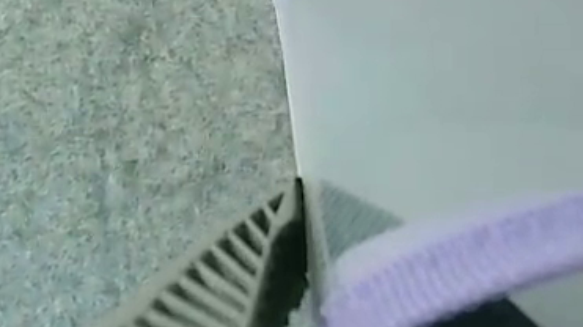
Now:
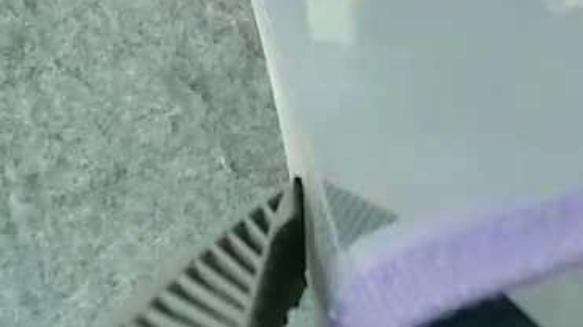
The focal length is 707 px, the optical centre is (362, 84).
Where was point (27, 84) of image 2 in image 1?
[139, 71]
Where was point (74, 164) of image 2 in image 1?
[174, 154]
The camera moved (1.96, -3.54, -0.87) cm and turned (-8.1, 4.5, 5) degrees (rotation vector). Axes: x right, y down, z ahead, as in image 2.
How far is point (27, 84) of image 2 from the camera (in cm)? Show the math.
Match in image 1: (139, 71)
Lens distortion: small
Corrected for the turn = (139, 71) rotated by (8.1, -4.5, -5) degrees = (69, -9)
Parallax in y = -9 − 84 = -93 px
Pixels from centre = -9 − 84 = -93 px
Depth = (focal length × move down − pixels from centre × move ahead) / parallax = (707 × (-3.54) − (-93) × (-0.87)) / (-93) = (-2502.78 − 80.91) / (-93) = -2583.69 / (-93) = 27.8 cm
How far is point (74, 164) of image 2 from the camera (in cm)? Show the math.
Match in image 1: (174, 154)
Lens distortion: small
Corrected for the turn = (174, 154) rotated by (8.1, -4.5, -5) degrees = (117, 73)
Parallax in y = 73 − 164 = -91 px
Pixels from centre = 73 − 84 = -11 px
Depth = (focal length × move down − pixels from centre × move ahead) / parallax = (707 × (-3.54) − (-11) × (-0.87)) / (-91) = (-2502.78 − 9.57) / (-91) = -2512.35 / (-91) = 27.6 cm
